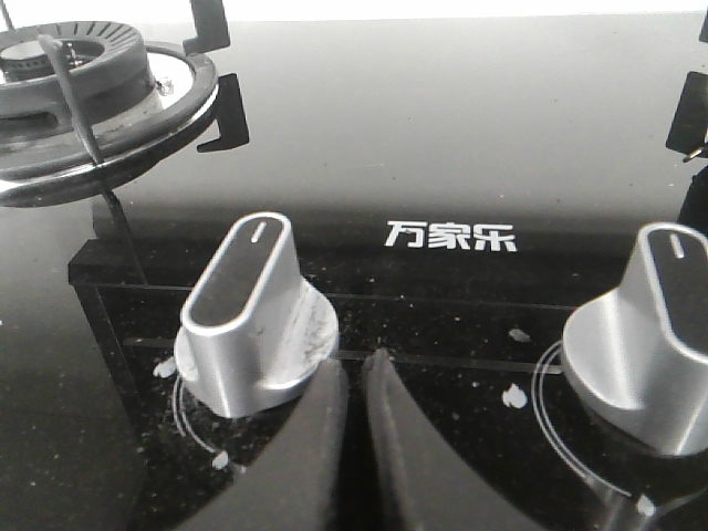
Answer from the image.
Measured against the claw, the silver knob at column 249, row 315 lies left.
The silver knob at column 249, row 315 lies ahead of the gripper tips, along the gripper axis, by 0.011 m.
